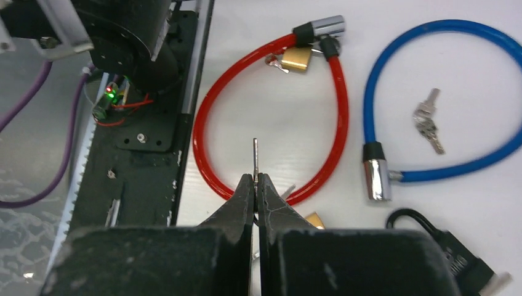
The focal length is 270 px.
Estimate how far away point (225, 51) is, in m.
0.35
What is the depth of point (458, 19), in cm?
32.9
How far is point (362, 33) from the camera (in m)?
0.34
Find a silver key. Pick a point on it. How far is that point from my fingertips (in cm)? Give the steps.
Where the fingertips would meet: pixel (256, 179), depth ~ 15.0 cm
Silver key: pixel (426, 127), depth ~ 29.2 cm
Forward = object depth - fingertip depth = 29.2 - 15.0 = 14.2 cm
Right of the fingertips ~ 18.6 cm
Down from the fingertips ~ -4.0 cm
Total distance = sqrt(forward**2 + right**2 + down**2) = sqrt(14.2**2 + 18.6**2 + (-4.0)**2) = 23.7 cm
